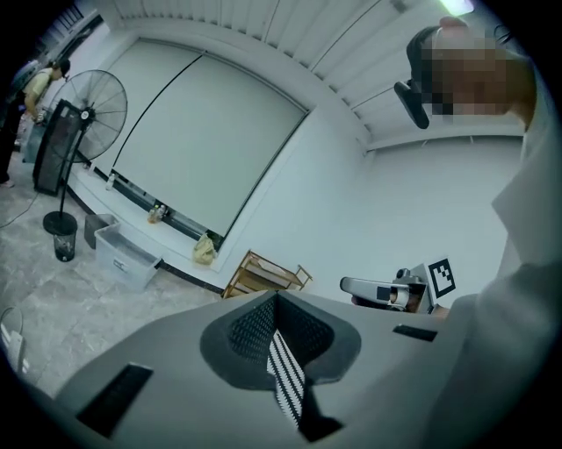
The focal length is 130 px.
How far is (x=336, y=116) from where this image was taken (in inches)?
54.86

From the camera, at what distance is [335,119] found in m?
1.42

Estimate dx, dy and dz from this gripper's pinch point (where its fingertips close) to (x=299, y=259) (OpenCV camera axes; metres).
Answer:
(0.261, 0.371, 1.511)

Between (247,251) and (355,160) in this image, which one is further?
(355,160)

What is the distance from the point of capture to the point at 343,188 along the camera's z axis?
1.63 m

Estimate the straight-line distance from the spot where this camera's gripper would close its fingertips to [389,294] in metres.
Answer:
0.17

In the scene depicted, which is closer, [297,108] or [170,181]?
[170,181]

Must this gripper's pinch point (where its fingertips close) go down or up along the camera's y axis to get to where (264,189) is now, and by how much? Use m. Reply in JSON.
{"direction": "up", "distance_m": 0.418}

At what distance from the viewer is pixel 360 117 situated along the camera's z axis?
139.2cm

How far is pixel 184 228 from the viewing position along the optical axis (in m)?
1.43

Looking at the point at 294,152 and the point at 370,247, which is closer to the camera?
the point at 370,247

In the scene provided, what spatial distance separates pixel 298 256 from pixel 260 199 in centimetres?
81.9

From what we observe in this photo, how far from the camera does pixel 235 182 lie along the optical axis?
4.536 feet

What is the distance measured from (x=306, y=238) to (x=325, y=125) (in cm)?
144.1

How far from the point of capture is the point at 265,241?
4.765ft

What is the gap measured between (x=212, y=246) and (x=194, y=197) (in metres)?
0.57

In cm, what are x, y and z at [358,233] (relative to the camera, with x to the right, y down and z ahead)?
(85.2, 9.2, 129.1)

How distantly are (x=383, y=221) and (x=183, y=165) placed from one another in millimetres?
2115

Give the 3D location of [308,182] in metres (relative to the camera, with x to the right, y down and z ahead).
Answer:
(0.349, -0.486, 1.474)

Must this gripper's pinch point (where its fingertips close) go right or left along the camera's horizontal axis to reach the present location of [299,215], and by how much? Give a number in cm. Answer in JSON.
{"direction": "right", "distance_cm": 22.9}

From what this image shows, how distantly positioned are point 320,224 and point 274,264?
0.74 meters

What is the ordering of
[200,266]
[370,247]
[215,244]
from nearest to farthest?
[370,247], [200,266], [215,244]

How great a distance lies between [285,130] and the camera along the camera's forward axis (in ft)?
4.65

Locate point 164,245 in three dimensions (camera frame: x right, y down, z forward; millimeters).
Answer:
(-1152, 213, 1112)

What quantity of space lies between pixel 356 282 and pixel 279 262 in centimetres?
141.6

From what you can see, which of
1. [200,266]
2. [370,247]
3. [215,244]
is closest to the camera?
[370,247]

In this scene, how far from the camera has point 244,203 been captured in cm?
144.9
